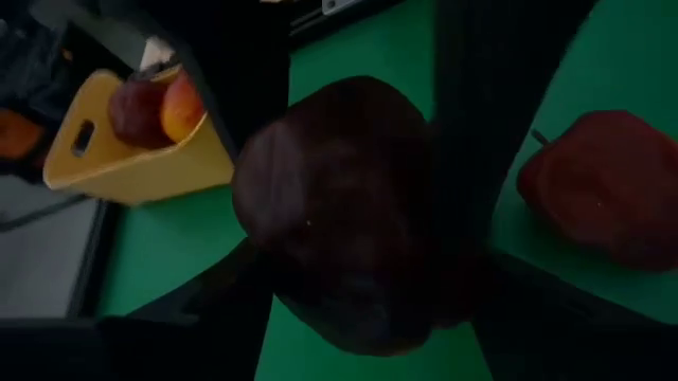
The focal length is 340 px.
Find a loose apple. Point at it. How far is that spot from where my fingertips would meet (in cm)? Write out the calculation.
Where the fingertips would meet: at (373, 253), depth ≈ 11.0 cm
Loose apple: at (604, 191), depth ≈ 15.0 cm
Ahead = object depth − fingertip depth = 15.0 − 11.0 = 4.0 cm
Right of the fingertips ≈ 10.6 cm
Down from the fingertips ≈ -2.0 cm
Straight-line distance = √(ahead² + right² + down²) = √(4.0² + 10.6² + (-2.0)²) = 11.5 cm
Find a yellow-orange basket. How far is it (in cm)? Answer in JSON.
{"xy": [138, 159], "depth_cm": 27.0}
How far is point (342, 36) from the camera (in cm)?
33.7
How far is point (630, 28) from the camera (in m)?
0.224
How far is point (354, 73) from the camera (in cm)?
31.0
